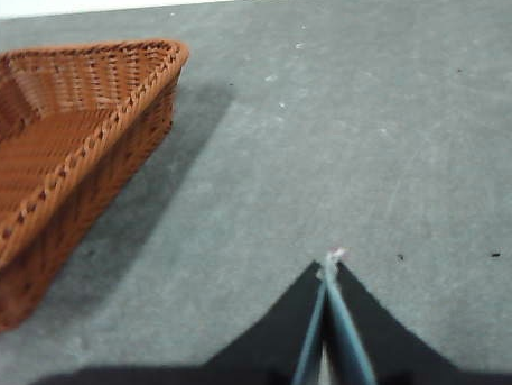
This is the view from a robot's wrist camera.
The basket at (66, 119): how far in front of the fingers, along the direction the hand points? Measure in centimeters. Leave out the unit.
34.5
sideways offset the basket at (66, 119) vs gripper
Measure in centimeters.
left by 24.7
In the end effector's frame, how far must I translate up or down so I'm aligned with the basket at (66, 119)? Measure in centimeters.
down by 5.2
